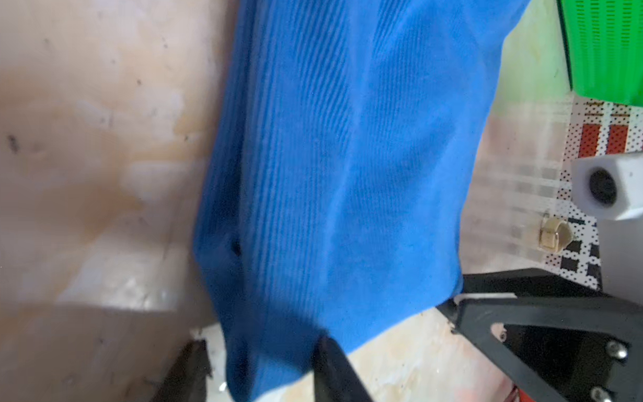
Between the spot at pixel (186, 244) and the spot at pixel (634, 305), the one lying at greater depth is the spot at pixel (634, 305).
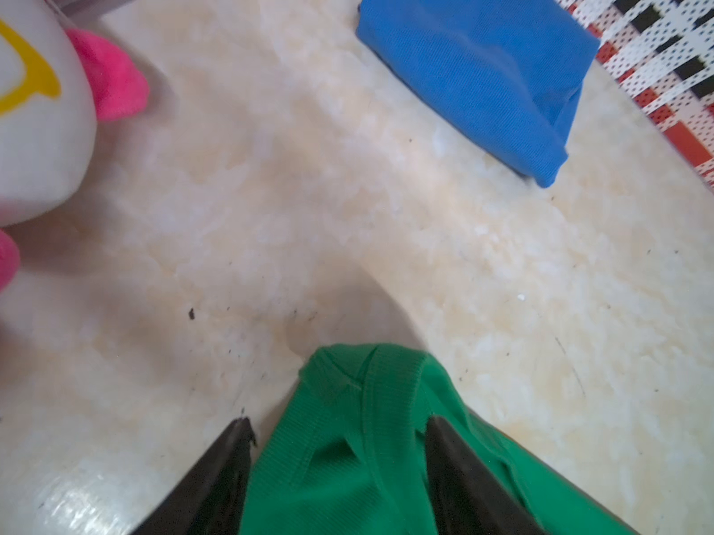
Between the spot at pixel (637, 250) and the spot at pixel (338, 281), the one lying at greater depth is the spot at pixel (637, 250).
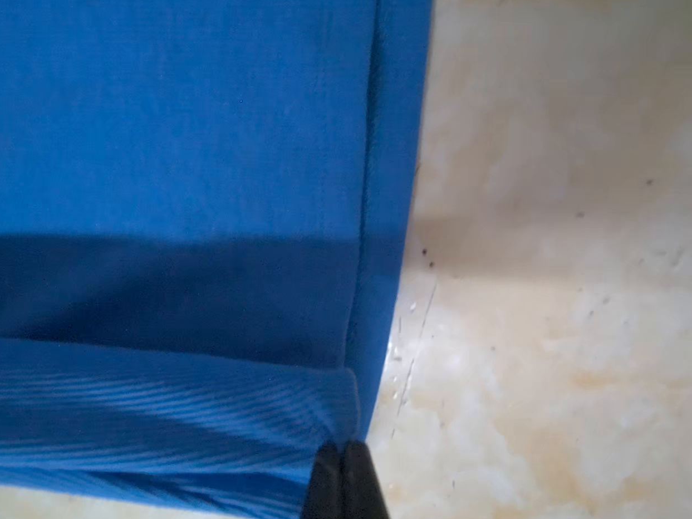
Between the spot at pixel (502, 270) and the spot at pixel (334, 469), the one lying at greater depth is the spot at pixel (502, 270).
